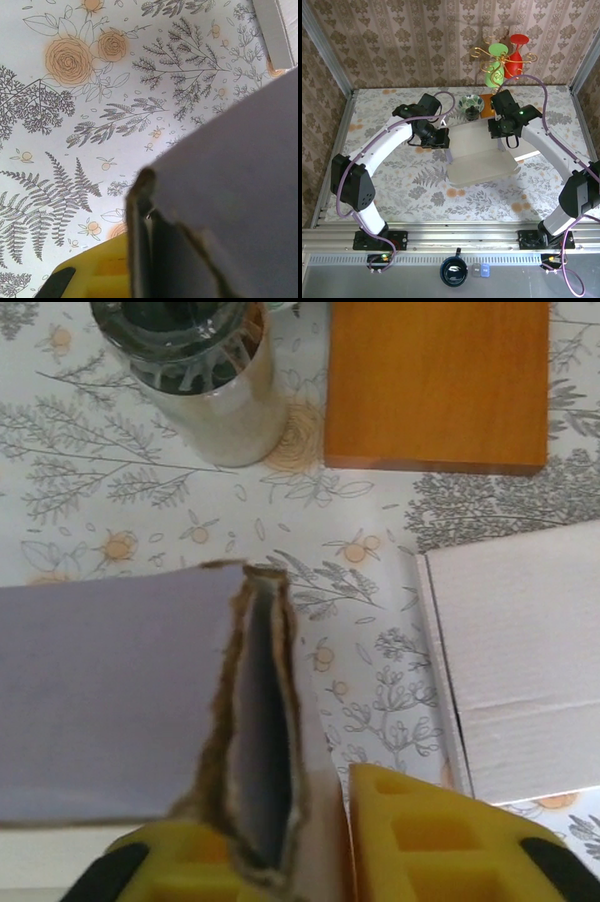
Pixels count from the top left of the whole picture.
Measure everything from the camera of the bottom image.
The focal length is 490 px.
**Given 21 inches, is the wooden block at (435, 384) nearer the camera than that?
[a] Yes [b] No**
[a] Yes

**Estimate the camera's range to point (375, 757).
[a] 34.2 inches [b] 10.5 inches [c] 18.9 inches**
[b] 10.5 inches

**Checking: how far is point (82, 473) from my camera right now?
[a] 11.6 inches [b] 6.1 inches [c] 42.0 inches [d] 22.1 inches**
[a] 11.6 inches

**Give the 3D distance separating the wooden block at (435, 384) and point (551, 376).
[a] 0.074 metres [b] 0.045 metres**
[a] 0.074 metres

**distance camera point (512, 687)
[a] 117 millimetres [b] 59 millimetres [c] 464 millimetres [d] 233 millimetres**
[d] 233 millimetres

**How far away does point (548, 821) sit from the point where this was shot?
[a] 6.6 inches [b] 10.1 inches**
[b] 10.1 inches

